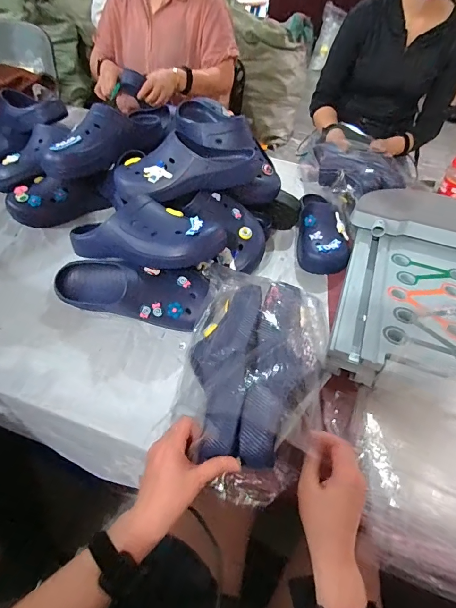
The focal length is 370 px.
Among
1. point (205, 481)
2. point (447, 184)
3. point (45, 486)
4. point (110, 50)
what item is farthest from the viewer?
point (110, 50)

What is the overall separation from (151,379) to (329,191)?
643 mm

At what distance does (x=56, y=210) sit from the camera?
2.667 feet

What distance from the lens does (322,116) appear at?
129.8 cm

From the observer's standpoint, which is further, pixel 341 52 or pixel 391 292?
pixel 341 52

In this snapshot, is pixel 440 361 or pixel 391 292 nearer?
pixel 440 361

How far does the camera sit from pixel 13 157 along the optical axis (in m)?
0.851

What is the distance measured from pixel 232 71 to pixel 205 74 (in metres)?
0.161

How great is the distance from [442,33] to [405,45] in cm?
10.4

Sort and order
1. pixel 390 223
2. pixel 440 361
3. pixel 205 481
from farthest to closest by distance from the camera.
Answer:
1. pixel 390 223
2. pixel 440 361
3. pixel 205 481

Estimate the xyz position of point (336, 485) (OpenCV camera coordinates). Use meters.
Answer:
(0.118, 0.199, 0.402)

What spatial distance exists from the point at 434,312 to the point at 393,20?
100.1 centimetres

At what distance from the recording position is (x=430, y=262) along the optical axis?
757mm

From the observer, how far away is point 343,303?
2.139ft

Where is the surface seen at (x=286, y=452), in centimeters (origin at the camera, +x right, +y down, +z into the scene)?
(8.2, 20.9, 51.8)

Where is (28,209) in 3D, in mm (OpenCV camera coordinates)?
(-437, -206, 804)

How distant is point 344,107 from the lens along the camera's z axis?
1276mm

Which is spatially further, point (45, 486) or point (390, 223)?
point (390, 223)

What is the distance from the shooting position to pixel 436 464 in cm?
54.5

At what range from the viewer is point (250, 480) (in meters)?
0.487

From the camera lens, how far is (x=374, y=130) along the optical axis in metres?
1.302

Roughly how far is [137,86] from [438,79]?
0.968m

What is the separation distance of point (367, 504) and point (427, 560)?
0.269 ft
